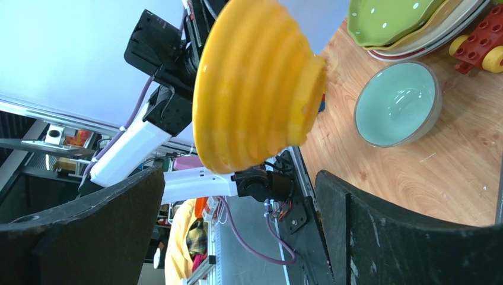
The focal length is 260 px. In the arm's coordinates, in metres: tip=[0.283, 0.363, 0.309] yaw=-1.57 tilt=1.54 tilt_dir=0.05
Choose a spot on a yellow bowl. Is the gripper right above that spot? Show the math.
Yellow bowl: pixel (261, 78)
Where the gripper would land: (487, 240)
Gap right in the image ~ 0.046 m (as if seen from straight overhead; perspective puts the point's pixel left of the landing spot)
Gap up in the image ~ 0.028 m
Image right, in the arm's axes = (cos(yaw), sin(yaw)) = (cos(-1.57), sin(-1.57)) = (0.001, -1.000)
Image up, in the arm's axes = (-sin(yaw), cos(yaw)) = (1.000, 0.001)
Move = gap right * image right + gap up * image up = 0.046 * (0.001, -1.000) + 0.028 * (1.000, 0.001) = (0.028, -0.046) m
Goal = tip + move = (0.283, 0.363) + (0.028, -0.046) = (0.311, 0.317) m
Distance to move = sqrt(0.028**2 + (-0.046)**2) = 0.054 m
Lined up (within 0.02 m)? 0.054 >= 0.02, so no
